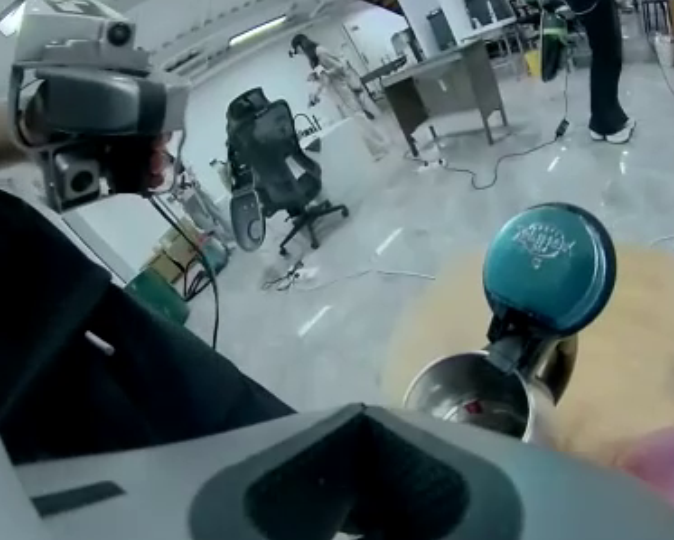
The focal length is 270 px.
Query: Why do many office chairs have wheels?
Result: Wheels allow a seated person to move around easily without having to stand up or lift the chair.
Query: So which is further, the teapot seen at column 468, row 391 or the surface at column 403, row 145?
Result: As for the teapot seen at column 468, row 391 and the surface at column 403, row 145, the farther away is the surface at column 403, row 145.
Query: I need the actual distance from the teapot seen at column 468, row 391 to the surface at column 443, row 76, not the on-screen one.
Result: The distance of the teapot seen at column 468, row 391 from the surface at column 443, row 76 is about 241 cm.
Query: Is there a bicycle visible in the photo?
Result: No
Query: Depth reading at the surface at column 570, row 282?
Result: Looking through the camera, the surface at column 570, row 282 is about 12 cm away.
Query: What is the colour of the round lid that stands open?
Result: Teal blue
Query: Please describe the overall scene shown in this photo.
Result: The photo shows a tilted view of an indoor workspace with a glossy pale floor, an office chair, a desk and several loose cables. In the foreground, a metal container with its lid open stands on a light tan surface, beside parts of the camera-bearing equipment. People are partly visible in the background.
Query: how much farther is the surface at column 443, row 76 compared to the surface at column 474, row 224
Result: The offset in depth of the surface at column 443, row 76 relative to the surface at column 474, row 224 is 46 cm.
